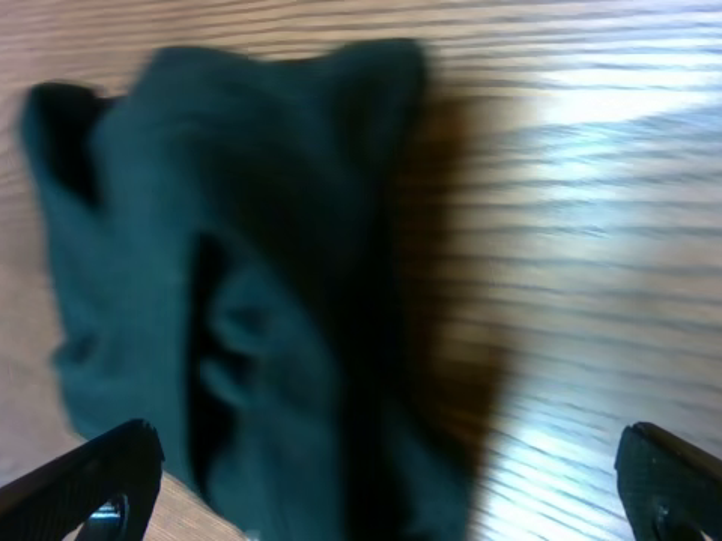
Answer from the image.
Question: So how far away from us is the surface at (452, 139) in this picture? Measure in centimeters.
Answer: 18.0 centimeters

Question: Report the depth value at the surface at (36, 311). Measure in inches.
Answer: 13.9 inches

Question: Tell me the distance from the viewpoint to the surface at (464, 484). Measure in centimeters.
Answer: 19.5 centimeters

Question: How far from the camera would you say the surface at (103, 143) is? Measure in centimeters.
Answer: 15.5 centimeters

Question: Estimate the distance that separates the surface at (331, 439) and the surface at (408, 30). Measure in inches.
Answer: 5.8 inches

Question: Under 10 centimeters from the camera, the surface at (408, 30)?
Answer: no

